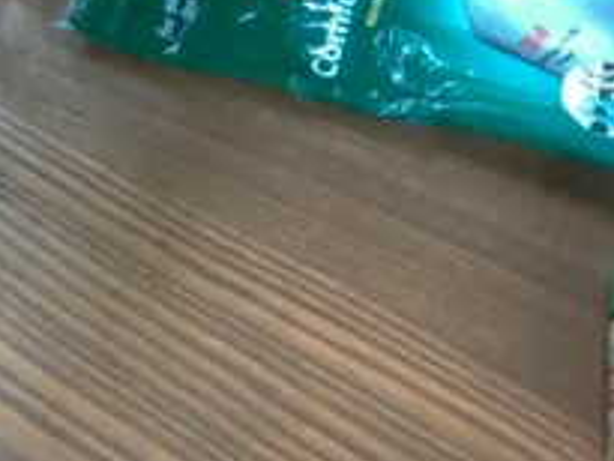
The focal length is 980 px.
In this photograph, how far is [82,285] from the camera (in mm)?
372

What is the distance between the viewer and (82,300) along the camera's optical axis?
37.0 cm

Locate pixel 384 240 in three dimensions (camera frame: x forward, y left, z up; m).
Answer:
(0.398, -0.028, -0.004)

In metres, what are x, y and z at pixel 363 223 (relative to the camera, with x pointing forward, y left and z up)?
(0.398, -0.020, 0.003)

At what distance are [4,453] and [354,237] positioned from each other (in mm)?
160

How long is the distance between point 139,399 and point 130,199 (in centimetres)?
7.9

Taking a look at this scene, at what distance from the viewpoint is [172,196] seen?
38.7 cm

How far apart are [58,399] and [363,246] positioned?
13.3 centimetres

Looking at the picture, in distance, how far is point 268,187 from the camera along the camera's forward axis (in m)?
0.40

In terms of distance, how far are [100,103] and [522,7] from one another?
16.8cm

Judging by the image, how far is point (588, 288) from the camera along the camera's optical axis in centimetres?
40.8

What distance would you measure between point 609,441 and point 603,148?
0.10m

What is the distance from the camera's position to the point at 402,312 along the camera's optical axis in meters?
0.39

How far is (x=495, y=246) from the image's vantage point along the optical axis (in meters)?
0.41

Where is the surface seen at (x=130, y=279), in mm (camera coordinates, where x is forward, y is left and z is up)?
(376, 69, -19)

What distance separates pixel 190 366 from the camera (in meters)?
0.37

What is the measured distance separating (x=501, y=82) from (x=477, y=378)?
11.2 cm

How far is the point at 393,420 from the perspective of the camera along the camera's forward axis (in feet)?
1.25
